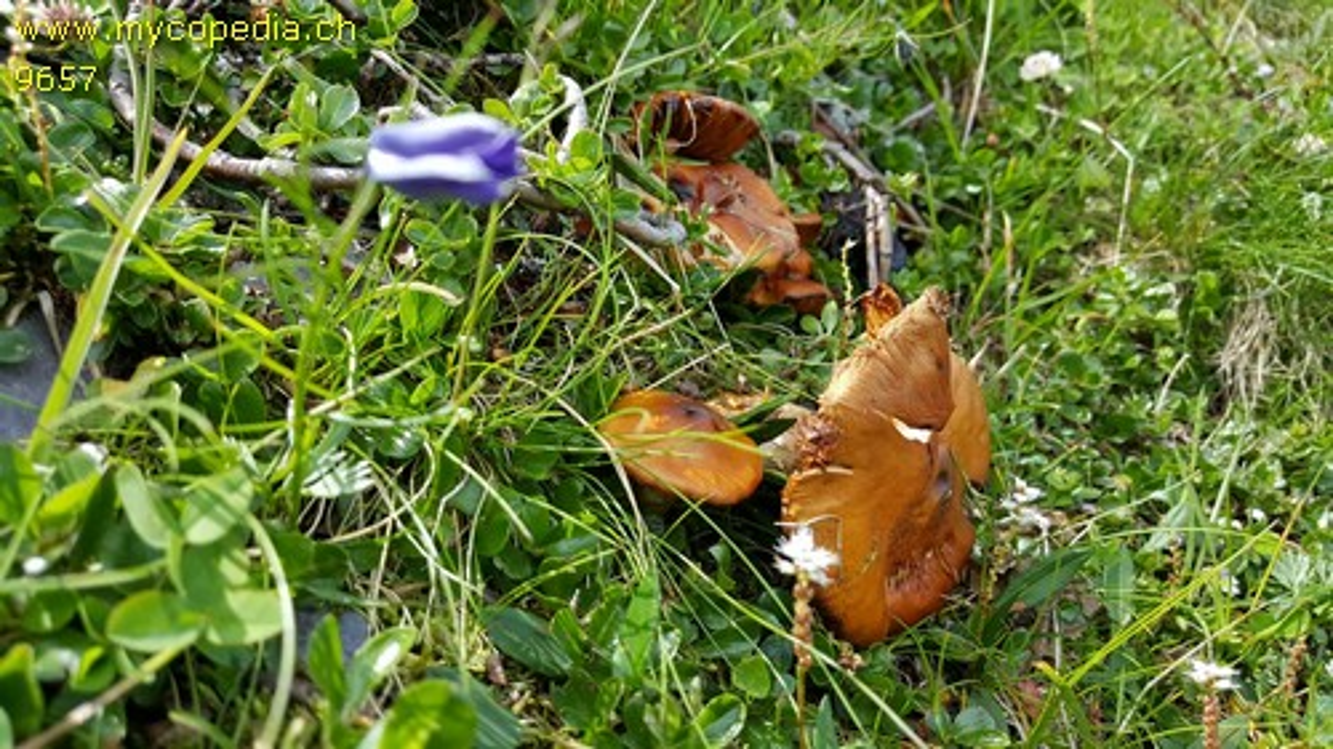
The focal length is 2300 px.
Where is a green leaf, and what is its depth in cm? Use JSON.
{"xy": [641, 627], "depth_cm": 47.4}
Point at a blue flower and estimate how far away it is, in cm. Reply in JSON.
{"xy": [446, 158], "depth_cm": 40.5}
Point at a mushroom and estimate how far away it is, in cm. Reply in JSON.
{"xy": [889, 473], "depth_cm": 50.8}
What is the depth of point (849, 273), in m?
0.635
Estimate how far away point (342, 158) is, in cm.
52.5
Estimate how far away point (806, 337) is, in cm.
59.0
